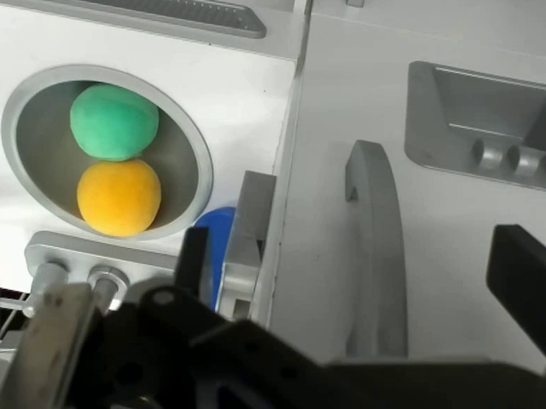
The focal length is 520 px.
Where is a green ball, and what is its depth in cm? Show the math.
Pixel: (112, 113)
Opposite edges: (70, 115), (157, 132)
Apparent size = √((157 - 70)² + (132 - 115)²) = 89 px
Real size ≈ 6.4 cm
Depth = focal length × real size / apparent size = 520 × 6.4 / 89 = 37.4 cm
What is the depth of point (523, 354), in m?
0.17
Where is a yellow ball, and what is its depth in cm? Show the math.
Pixel: (118, 189)
Opposite edges: (77, 197), (160, 197)
Apparent size = 160 - 77 = 83 px
Real size ≈ 6.4 cm
Depth = focal length × real size / apparent size = 520 × 6.4 / 83 = 40.1 cm
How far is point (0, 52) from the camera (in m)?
0.34
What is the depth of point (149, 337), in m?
0.11
